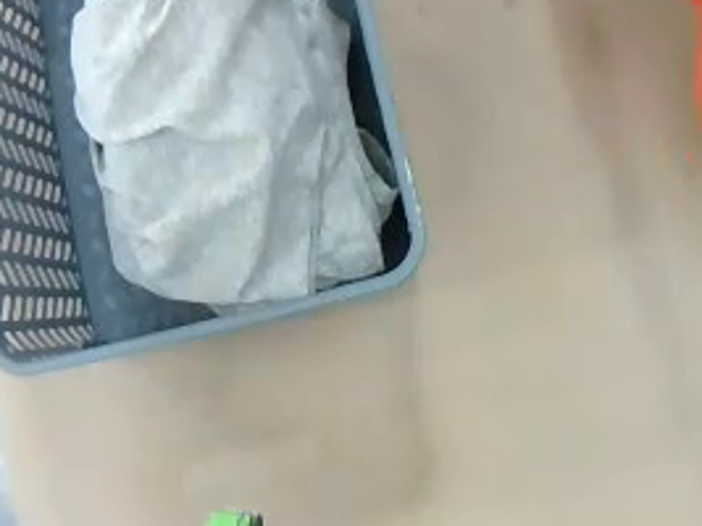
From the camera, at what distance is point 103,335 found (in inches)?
22.31

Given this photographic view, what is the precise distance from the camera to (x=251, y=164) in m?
0.457

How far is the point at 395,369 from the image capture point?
1.793 ft

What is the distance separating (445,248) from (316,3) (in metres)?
0.161

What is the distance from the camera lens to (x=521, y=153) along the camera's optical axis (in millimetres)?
546

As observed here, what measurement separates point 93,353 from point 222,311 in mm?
99

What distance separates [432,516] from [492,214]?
0.180 m

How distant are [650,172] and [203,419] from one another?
0.994 feet

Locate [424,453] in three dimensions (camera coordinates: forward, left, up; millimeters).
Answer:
(541, -41, -110)

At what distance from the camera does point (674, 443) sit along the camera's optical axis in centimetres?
52.2

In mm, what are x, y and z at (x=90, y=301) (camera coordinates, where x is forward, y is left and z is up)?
(569, 160, -24)

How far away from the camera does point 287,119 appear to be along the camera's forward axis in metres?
0.460

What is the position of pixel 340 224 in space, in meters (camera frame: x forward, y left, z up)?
(0.502, 0.006, 0.020)

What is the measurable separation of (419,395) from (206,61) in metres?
0.228

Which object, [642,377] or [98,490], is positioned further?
[98,490]

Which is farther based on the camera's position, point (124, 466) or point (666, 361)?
point (124, 466)

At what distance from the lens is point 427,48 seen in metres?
0.559

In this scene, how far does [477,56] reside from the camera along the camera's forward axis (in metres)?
0.555

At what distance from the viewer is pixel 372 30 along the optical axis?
0.435 m

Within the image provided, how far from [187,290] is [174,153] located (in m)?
0.089
